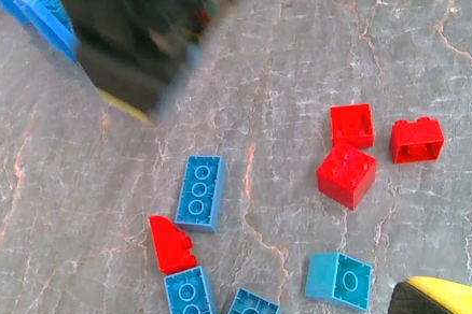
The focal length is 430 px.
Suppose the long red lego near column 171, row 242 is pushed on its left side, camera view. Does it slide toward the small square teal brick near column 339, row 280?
Yes.
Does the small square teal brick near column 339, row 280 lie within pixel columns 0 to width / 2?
No.
